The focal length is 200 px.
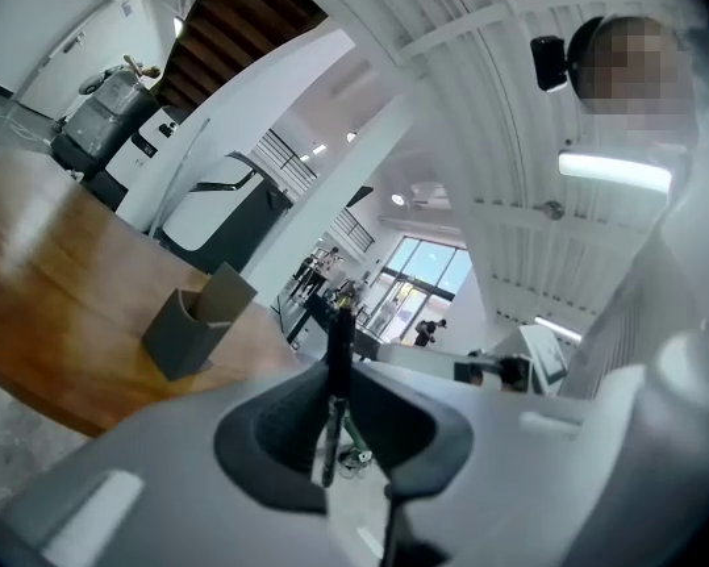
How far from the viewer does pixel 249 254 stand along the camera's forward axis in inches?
51.78

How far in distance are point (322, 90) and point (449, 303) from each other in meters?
7.754

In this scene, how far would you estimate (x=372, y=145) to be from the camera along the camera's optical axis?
3.831 feet

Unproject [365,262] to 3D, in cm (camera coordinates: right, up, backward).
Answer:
(43.7, 85.5, -806.7)

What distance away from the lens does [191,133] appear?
0.707 m

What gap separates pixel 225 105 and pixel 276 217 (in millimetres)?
832

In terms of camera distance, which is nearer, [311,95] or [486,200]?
[486,200]

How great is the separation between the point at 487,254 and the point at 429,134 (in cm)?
231.6

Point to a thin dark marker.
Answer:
[336, 369]

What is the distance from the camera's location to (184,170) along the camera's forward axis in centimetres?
92.5

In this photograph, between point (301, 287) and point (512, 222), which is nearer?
point (512, 222)

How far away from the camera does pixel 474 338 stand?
4.816 m

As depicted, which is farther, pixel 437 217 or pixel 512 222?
pixel 437 217

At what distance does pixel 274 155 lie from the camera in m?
5.294

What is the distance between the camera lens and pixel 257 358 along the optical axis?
41.5 centimetres

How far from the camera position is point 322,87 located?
14.261 ft

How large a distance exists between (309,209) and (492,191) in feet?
7.112

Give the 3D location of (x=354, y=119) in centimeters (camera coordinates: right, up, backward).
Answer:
(12.1, 518.1, -509.0)
